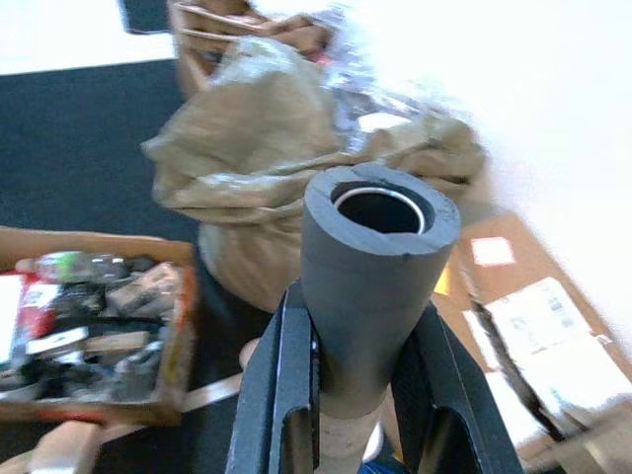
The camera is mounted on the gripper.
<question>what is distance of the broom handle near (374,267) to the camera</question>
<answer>61 mm.</answer>
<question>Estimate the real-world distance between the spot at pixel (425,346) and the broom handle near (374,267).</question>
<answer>Looks like 25 mm.</answer>
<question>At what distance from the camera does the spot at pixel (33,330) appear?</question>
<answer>736 mm, roughly.</answer>
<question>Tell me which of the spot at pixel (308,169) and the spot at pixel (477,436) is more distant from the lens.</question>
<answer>the spot at pixel (308,169)</answer>
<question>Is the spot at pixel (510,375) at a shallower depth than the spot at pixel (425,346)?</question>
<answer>no</answer>
